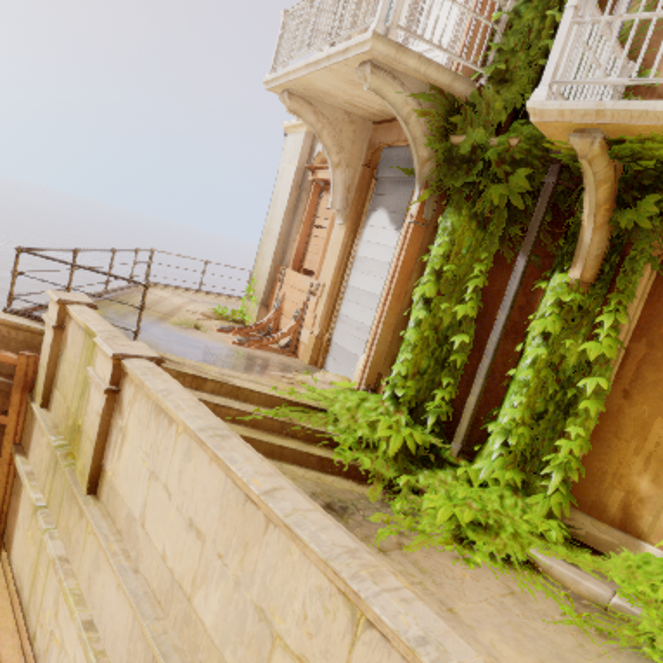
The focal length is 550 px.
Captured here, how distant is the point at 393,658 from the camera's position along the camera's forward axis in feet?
7.92

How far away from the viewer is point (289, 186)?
12.5 m

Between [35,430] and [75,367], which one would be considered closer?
[75,367]

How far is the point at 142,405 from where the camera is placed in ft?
15.7

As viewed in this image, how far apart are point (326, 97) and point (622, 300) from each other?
18.7ft

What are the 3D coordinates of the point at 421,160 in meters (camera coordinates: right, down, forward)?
(1.21, -2.38, 8.13)

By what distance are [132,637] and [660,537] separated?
226 inches

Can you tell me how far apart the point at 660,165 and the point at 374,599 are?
17.6 feet

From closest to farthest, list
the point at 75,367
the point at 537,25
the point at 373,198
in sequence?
1. the point at 75,367
2. the point at 537,25
3. the point at 373,198

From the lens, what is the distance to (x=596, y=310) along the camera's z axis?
264 inches

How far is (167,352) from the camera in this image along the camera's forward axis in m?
8.52

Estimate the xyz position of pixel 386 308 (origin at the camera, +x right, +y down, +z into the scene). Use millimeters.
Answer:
(780, -308, 8416)

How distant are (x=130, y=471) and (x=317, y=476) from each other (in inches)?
103

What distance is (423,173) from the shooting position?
322 inches

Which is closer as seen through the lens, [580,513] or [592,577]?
[592,577]

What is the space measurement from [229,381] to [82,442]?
2466mm

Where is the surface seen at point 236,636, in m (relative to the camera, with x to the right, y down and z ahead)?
(-0.60, 1.91, 3.30)

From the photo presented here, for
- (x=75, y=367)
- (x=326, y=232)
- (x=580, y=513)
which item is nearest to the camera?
(x=75, y=367)

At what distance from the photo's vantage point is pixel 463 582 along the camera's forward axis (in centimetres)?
513

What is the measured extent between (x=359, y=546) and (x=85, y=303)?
18.5 ft

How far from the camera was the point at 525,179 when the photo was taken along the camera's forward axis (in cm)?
737

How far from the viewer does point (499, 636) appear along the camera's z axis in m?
4.60

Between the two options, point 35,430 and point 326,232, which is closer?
point 35,430
